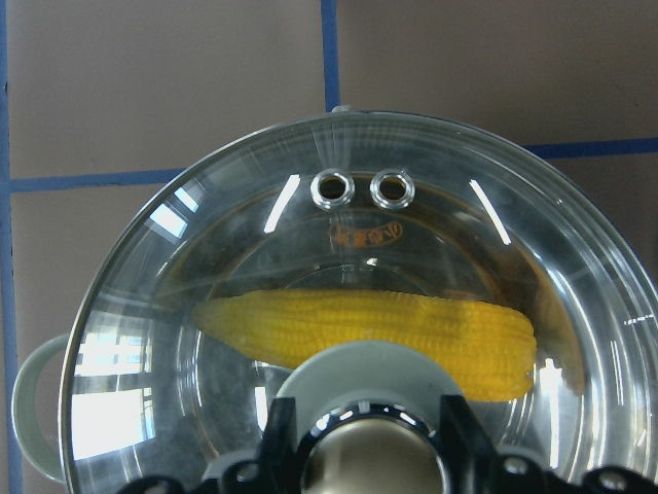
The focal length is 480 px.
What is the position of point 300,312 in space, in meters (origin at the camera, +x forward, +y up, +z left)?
(0.244, -0.035, 0.018)

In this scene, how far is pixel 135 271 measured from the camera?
0.669 feet

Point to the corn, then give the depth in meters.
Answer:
[391,324], 0.235 meters

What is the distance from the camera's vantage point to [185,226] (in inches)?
8.36

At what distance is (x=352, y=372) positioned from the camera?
15.1cm

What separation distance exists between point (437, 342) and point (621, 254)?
0.089 metres

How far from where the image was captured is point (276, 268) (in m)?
0.260

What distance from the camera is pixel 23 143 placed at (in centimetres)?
34.7

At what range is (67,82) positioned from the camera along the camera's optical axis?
1.135ft

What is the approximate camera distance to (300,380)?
0.153 metres

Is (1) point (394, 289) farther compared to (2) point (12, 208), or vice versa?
(2) point (12, 208)

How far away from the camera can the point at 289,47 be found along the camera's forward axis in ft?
1.105

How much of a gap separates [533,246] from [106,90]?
0.308 metres

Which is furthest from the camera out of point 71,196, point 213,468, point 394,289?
point 71,196

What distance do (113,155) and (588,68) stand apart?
0.339m

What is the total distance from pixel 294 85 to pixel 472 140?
0.177 meters

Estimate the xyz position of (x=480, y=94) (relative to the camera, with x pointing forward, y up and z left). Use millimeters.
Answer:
(328, 103, -100)

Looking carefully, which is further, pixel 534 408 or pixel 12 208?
pixel 12 208
